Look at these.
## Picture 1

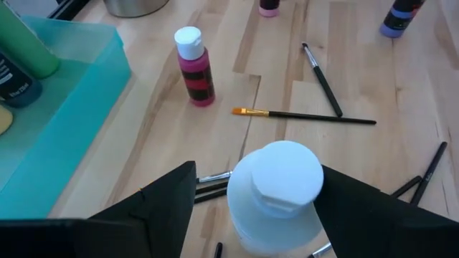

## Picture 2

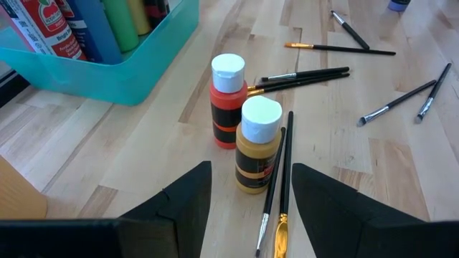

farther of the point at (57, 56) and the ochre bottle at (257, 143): The point at (57, 56)
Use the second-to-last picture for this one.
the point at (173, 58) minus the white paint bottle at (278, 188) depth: 26 centimetres
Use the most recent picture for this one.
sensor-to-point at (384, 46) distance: 37 centimetres
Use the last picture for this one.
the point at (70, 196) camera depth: 23 centimetres
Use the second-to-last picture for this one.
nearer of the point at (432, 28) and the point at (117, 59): The point at (117, 59)
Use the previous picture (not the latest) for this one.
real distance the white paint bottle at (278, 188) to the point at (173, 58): 31 centimetres
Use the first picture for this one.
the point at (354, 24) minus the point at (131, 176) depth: 11 centimetres
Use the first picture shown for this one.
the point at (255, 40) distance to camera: 36 centimetres
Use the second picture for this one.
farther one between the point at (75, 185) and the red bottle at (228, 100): The point at (75, 185)
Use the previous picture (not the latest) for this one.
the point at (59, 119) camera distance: 23 centimetres
